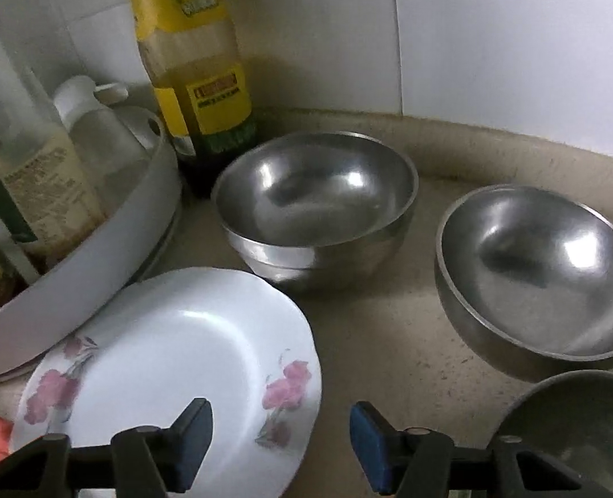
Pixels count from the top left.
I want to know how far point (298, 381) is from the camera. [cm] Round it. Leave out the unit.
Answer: 17
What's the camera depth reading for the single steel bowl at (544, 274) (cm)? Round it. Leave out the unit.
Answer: 20
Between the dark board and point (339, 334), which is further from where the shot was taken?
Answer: dark board not visible
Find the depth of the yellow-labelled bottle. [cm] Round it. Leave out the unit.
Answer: 26
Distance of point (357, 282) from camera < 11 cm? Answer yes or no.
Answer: no
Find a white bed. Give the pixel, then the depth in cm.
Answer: can't see any white bed
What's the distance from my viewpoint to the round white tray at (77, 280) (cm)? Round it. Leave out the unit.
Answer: 22
